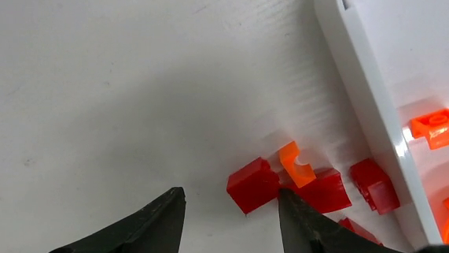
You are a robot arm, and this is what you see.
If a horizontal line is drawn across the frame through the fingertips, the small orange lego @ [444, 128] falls above it.
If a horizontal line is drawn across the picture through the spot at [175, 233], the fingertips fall above it.
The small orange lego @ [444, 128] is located 9.6 centimetres from the end effector's fingertips.
